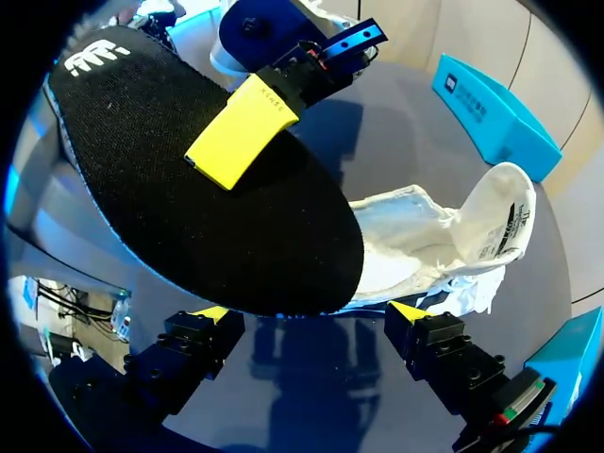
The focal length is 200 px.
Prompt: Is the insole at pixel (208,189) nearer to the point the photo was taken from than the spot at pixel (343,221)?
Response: Yes.

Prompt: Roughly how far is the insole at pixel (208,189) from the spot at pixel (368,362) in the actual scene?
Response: Just about 21.0 cm.

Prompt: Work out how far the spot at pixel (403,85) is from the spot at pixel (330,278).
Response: Around 61.5 cm, point to point.

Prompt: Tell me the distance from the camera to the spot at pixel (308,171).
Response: About 10.0 cm from the camera.

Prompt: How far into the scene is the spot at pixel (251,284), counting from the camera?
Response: Estimated at 6.3 cm.

